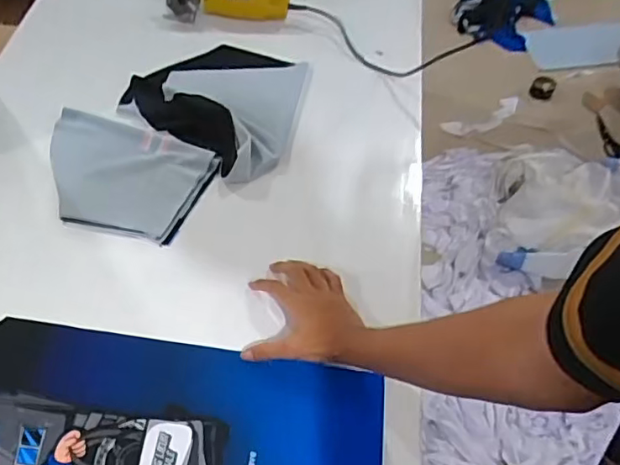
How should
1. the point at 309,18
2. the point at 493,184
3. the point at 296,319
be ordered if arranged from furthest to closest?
the point at 493,184, the point at 309,18, the point at 296,319

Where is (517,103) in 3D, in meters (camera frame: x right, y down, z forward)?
(0.668, -0.417, 2.146)

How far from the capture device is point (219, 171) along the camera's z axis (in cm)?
88.0

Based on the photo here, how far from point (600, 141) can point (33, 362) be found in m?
1.915

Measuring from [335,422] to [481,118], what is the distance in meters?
1.682

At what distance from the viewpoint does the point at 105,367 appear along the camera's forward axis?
2.113ft

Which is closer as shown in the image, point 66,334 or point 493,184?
point 66,334

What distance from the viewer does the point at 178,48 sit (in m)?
1.199

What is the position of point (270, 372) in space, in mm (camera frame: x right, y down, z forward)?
(-48, 167, 660)

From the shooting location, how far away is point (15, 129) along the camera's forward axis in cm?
93.1

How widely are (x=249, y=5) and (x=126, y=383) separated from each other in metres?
0.792

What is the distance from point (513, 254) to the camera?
1729mm

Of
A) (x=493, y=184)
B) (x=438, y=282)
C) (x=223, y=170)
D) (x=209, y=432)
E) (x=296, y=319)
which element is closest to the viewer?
(x=209, y=432)

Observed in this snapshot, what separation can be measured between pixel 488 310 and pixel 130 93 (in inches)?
29.54

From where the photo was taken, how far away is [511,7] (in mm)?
2342

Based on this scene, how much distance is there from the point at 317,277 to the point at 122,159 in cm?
39.1

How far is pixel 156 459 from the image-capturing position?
58.6cm

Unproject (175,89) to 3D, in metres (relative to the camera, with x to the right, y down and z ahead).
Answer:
(-0.240, -0.247, 0.992)

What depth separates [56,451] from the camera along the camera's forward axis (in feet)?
1.884

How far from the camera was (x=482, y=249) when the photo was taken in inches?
69.35

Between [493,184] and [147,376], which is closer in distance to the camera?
[147,376]

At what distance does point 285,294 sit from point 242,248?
0.401 ft
